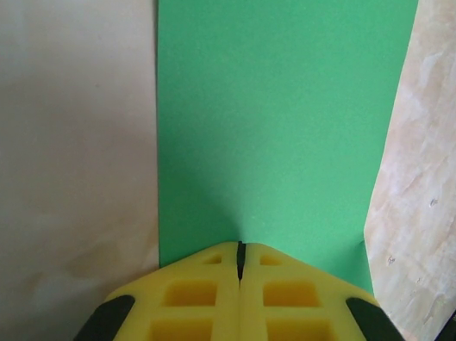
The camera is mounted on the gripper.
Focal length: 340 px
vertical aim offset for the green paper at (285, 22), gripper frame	up 6.2 cm
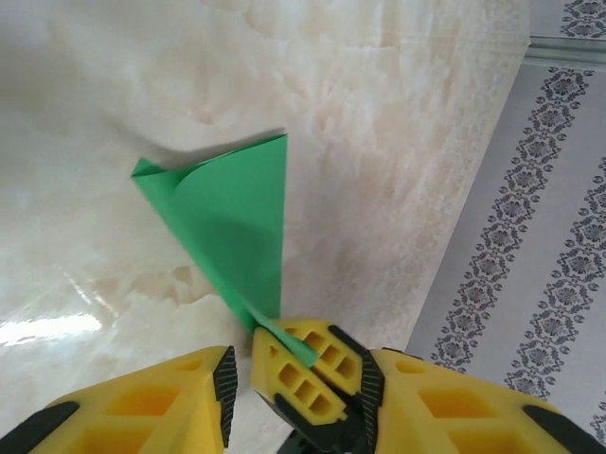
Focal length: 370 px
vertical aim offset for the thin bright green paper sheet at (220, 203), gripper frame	up 0.7 cm
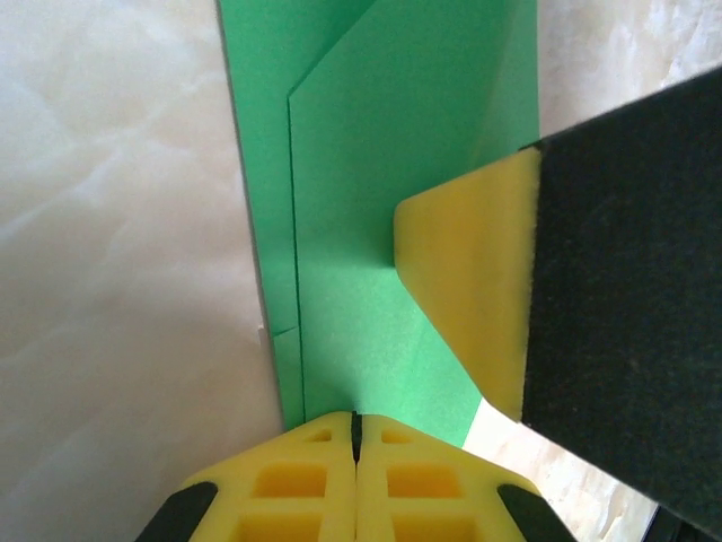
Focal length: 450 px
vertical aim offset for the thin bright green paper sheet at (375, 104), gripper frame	up 6.4 cm
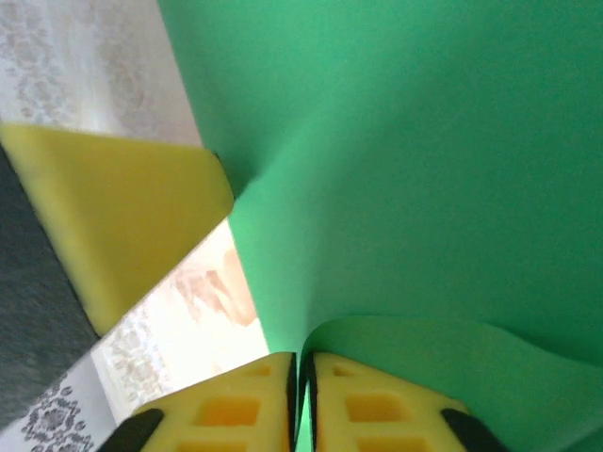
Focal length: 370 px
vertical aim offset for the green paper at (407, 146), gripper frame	up 5.9 cm
